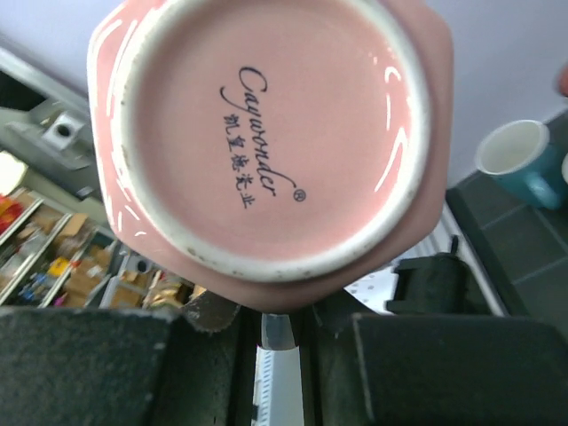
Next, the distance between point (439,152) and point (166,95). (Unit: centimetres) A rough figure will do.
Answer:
Roughly 6 centimetres.
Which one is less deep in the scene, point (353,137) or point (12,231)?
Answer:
Point (353,137).
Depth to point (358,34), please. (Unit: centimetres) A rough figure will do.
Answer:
Roughly 7 centimetres.
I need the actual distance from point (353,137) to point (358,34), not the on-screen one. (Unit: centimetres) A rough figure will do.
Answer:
Roughly 2 centimetres.
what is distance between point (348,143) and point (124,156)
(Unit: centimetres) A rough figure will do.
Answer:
Roughly 5 centimetres.
